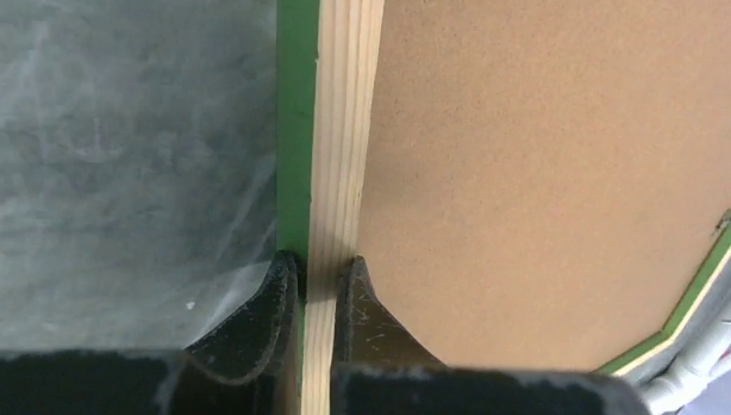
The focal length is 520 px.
In camera coordinates, the point at 205,169 has a depth of 12.6 cm.
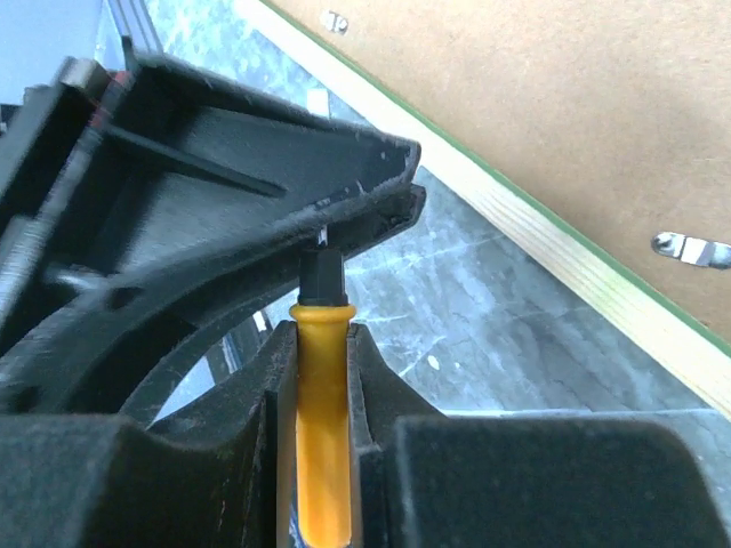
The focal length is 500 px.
In camera coordinates, the point at 474,193 has a depth of 20.4 cm.
